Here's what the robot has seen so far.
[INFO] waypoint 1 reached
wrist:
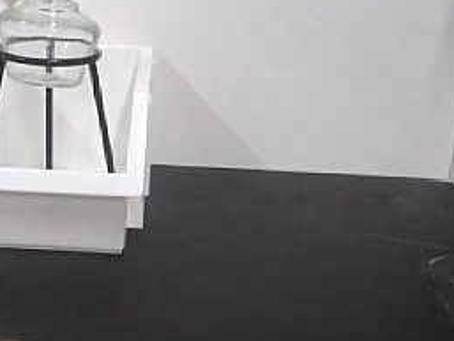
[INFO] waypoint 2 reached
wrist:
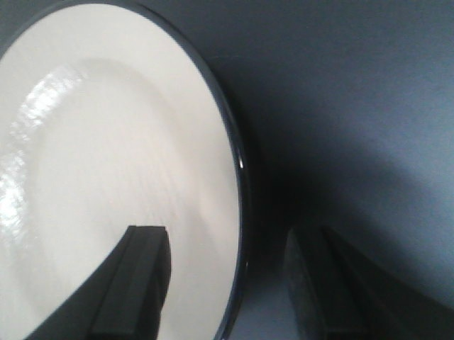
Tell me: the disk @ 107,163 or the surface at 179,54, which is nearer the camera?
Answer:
the surface at 179,54
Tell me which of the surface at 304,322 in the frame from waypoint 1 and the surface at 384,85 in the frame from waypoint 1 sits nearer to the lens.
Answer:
the surface at 304,322 in the frame from waypoint 1
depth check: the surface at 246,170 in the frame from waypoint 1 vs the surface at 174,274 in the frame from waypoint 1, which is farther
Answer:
the surface at 246,170 in the frame from waypoint 1
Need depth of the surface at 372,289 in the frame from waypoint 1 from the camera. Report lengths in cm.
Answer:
62.3 cm
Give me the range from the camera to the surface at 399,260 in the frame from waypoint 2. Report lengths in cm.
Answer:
13.4 cm
